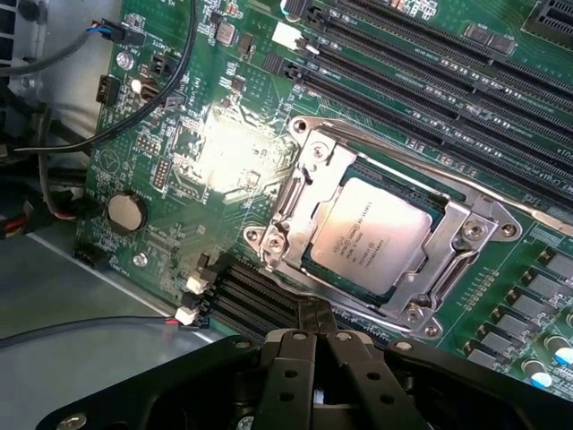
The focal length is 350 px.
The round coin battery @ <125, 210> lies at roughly eighteen centimetres from the camera.
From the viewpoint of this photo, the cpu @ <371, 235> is fifteen centimetres away.
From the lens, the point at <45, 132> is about seventeen centimetres away.
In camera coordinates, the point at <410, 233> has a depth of fourteen centimetres.
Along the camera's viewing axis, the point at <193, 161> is seventeen centimetres out.
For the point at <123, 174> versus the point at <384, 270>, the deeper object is the point at <123, 174>.
